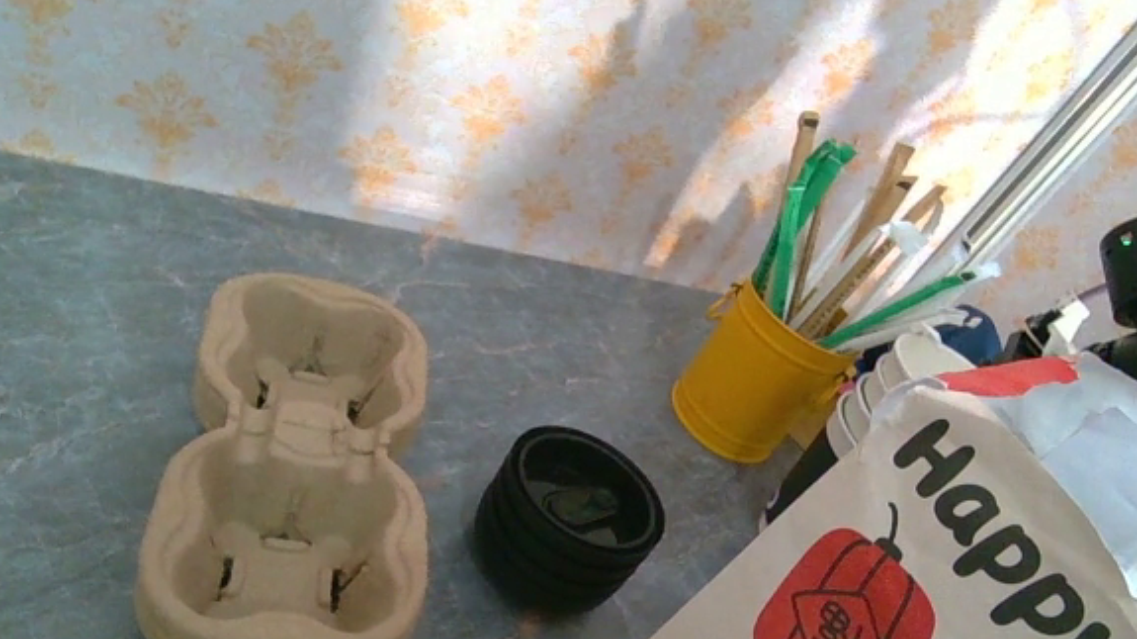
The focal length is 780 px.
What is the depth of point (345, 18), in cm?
50.9
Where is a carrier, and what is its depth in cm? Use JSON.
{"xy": [285, 481], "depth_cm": 33.4}
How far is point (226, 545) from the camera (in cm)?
33.2
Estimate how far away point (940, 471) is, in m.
0.188
